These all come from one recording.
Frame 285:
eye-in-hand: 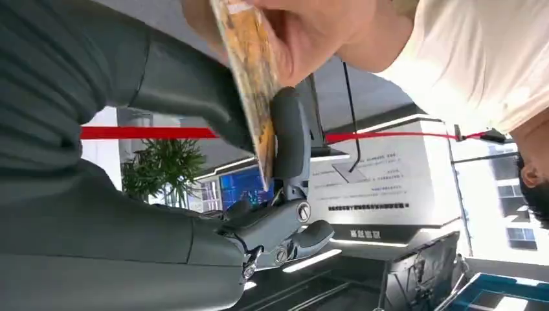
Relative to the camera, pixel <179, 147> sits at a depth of nine feet.
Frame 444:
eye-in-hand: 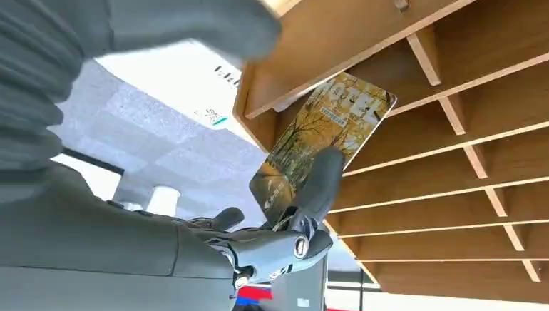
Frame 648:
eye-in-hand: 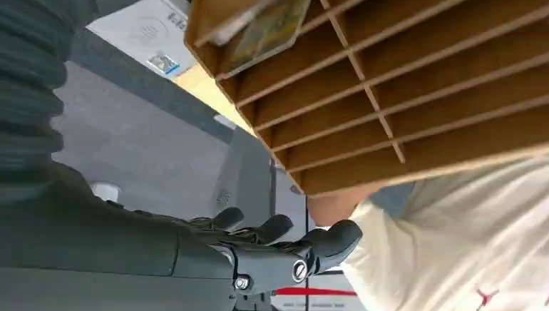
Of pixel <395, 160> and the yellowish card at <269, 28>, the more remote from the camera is pixel <395, 160>.
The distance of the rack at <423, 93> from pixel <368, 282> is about two feet.
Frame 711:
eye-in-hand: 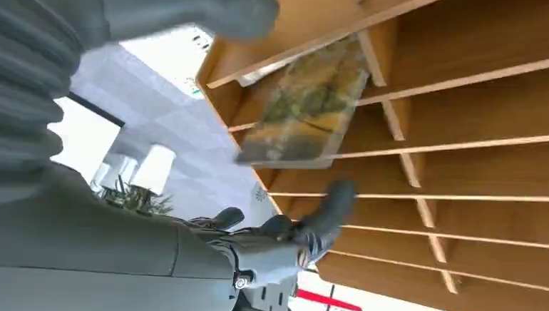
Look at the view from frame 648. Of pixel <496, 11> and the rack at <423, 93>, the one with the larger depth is the rack at <423, 93>.
